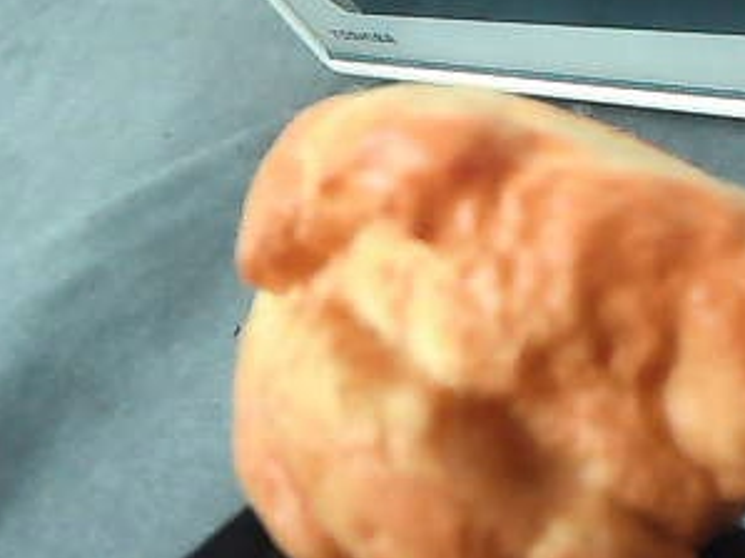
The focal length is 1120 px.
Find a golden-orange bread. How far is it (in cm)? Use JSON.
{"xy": [539, 349], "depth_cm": 7.9}
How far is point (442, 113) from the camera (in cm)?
8.8
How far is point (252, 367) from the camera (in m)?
0.089
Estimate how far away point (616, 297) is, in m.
0.080
